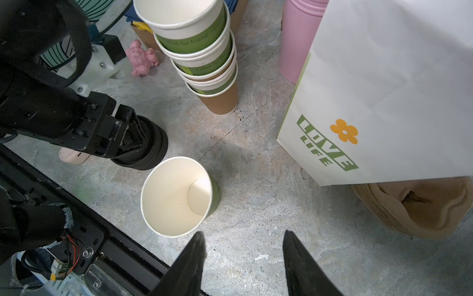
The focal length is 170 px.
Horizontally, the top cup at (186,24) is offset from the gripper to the left.
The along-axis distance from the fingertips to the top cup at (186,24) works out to 4.5 inches.
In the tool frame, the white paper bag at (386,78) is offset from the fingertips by 3.0 inches to the right, 3.1 inches up and 1.2 inches forward.
